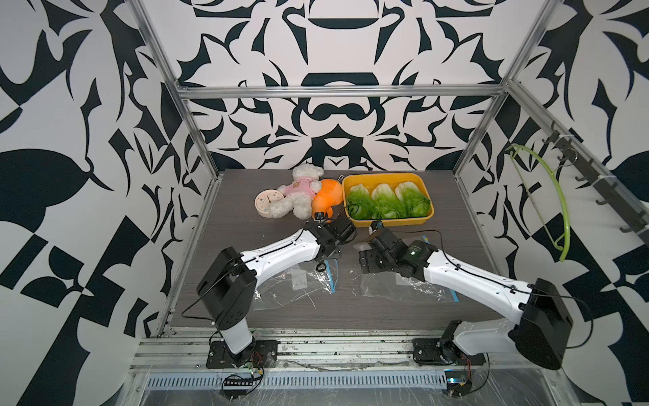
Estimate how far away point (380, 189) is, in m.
1.068
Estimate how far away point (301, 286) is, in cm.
87.4
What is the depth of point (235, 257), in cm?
47.6
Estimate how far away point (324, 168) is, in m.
1.260
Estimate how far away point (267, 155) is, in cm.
119.9
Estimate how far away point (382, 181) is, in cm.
113.7
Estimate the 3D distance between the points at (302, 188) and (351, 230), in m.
0.409
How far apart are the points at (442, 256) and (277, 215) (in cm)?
62.6
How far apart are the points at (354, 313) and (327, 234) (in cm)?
35.2
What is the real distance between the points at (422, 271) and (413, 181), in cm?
62.0
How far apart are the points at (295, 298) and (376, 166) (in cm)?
73.6
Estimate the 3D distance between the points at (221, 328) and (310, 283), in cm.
43.9
